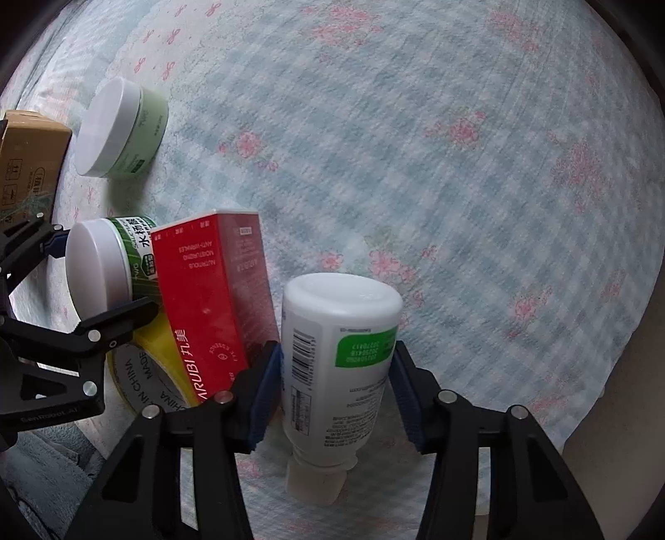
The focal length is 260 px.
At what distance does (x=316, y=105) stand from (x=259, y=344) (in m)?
0.116

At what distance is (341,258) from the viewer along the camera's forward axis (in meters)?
0.118

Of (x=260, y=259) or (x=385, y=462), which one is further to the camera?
(x=385, y=462)

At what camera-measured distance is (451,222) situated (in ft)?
0.348

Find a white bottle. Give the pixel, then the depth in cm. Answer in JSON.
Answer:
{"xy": [337, 353], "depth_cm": 8.2}

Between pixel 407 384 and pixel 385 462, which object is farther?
pixel 385 462

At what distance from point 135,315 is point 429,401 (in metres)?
0.131

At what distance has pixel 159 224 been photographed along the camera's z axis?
130 millimetres

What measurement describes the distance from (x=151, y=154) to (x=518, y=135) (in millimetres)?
212

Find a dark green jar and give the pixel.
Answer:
(104, 262)

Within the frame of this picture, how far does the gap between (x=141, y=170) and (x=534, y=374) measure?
11.12 inches

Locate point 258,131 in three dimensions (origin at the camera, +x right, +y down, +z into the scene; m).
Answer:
(-0.038, -0.077, 0.109)

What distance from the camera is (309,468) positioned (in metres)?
0.100

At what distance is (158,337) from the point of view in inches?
4.33

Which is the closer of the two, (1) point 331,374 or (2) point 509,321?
(1) point 331,374

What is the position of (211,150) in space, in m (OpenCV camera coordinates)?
(-0.066, -0.073, 0.114)

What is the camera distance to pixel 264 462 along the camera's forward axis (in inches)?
6.20

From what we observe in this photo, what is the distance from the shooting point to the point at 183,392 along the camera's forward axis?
0.348 ft

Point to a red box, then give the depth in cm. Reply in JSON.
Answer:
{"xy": [212, 299], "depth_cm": 8.6}

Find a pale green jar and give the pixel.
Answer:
(121,129)

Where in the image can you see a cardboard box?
(29, 158)

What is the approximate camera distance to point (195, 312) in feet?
0.290
